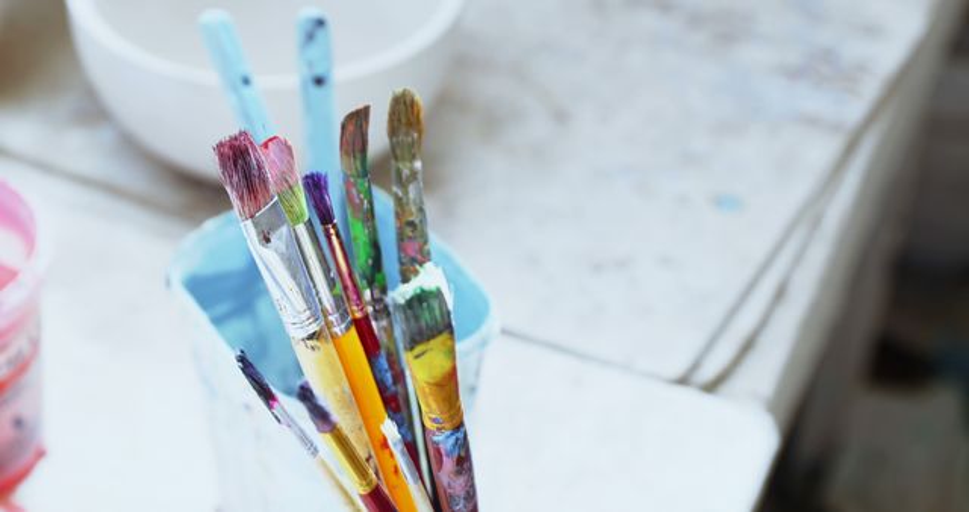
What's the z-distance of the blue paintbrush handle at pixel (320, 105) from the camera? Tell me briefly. Somewhere near 0.688 metres.
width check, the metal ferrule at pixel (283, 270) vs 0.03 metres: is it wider no
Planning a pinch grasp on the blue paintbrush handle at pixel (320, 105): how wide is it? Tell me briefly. Around 0.012 metres, I'd say.
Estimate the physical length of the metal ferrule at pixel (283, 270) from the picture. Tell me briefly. My estimate is 0.041 metres.
